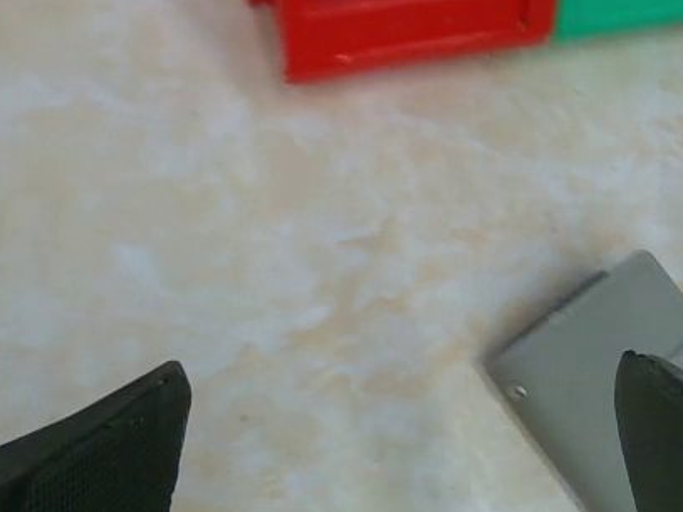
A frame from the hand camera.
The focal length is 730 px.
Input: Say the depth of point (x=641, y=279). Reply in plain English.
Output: About 30.2 cm.
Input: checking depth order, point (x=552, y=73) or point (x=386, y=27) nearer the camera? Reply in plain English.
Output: That would be point (x=386, y=27).
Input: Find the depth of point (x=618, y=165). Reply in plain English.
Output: Depth: 33.7 cm.
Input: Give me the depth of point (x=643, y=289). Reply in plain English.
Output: Looks like 30.2 cm.
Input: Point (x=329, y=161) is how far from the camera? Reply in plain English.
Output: Looks like 30.9 cm.
